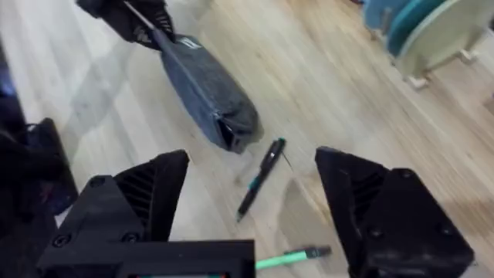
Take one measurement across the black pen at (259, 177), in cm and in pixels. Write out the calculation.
Physical span: about 13.7 cm
Edge pixels: (236, 216), (283, 138)
Apparent span = sqrt((283 - 236)^2 + (216 - 138)^2) = 91 px
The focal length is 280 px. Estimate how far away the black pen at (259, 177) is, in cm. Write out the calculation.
Depth = focal length * physical span / apparent span = 280 * 13.7 / 91 = 42.2 cm
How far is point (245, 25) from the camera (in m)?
0.487
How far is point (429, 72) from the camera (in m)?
0.377
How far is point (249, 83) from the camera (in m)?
0.464
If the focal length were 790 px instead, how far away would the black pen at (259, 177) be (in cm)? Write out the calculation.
Depth = focal length * physical span / apparent span = 790 * 13.7 / 91 = 118.9 cm
